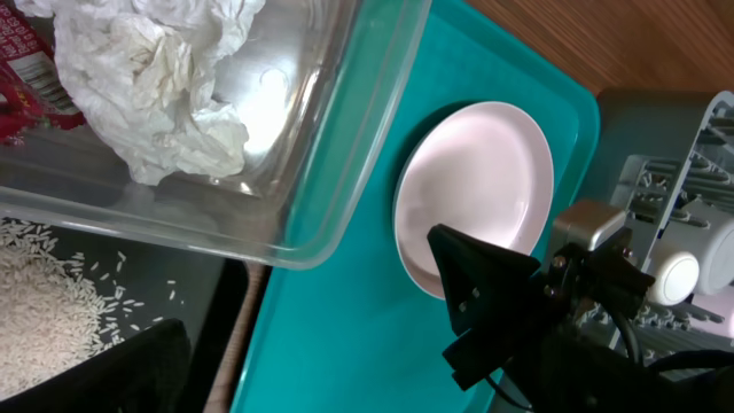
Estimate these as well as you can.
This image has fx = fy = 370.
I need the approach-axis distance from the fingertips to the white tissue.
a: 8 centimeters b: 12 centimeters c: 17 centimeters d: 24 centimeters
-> b
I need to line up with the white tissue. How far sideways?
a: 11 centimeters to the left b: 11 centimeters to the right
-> a
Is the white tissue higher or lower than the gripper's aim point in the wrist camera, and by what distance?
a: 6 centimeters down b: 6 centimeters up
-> b
